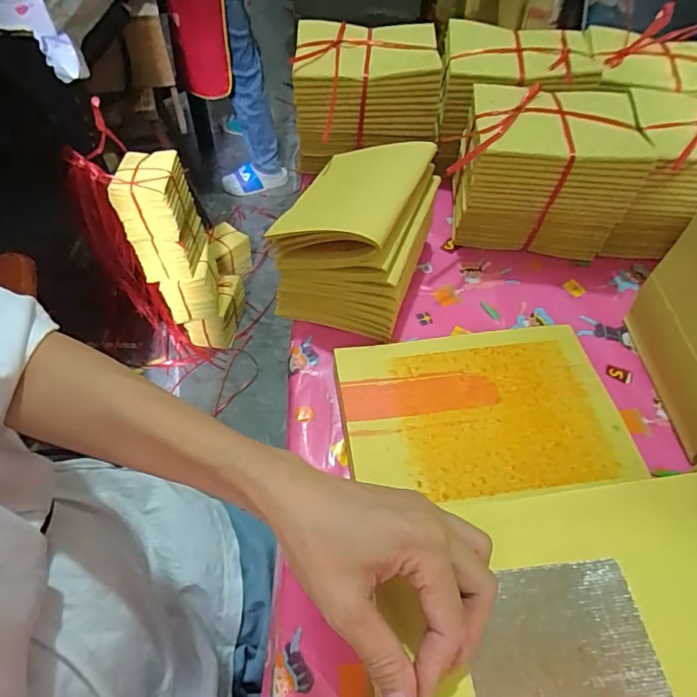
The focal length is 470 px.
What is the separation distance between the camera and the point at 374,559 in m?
0.230

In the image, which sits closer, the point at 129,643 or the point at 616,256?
the point at 129,643

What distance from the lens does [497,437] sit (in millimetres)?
386

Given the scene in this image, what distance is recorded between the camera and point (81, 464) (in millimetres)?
442

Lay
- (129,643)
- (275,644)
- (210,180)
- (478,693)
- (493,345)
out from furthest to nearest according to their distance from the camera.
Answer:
(210,180) → (493,345) → (129,643) → (275,644) → (478,693)

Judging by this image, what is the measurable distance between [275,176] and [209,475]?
1.580 meters

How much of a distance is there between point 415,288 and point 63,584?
40.1 centimetres

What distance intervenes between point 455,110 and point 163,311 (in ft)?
3.181

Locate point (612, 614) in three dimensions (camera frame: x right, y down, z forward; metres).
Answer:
(0.152, 0.153, 0.272)

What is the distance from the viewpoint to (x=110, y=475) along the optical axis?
0.457m

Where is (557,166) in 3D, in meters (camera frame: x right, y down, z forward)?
(0.195, -0.169, 0.441)

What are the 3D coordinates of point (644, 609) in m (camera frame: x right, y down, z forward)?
(0.171, 0.150, 0.273)

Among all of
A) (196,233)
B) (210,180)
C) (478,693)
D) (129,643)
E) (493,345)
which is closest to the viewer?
(478,693)

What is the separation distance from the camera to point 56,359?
297 mm

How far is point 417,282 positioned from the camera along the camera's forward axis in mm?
512

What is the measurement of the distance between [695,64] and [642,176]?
205 mm

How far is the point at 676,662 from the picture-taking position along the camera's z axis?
0.853 ft

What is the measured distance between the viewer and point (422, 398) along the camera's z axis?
1.326 ft

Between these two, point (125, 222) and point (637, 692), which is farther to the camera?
point (125, 222)

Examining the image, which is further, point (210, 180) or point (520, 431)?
point (210, 180)

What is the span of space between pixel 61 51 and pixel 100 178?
23.3 cm

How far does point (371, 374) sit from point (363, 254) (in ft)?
0.340

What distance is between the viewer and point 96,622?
0.346 meters
